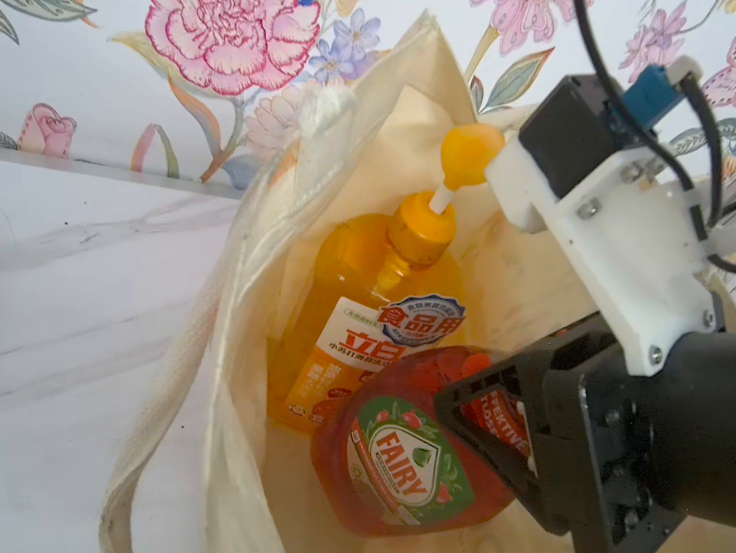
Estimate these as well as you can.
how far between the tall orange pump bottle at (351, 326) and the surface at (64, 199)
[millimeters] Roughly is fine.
343mm
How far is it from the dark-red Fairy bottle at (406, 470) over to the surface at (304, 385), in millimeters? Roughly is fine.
118mm
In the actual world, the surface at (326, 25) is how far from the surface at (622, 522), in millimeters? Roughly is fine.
468mm
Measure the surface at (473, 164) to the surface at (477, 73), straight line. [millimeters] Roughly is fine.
374mm
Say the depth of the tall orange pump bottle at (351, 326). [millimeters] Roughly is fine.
298mm
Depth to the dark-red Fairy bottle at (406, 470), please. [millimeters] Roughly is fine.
260mm
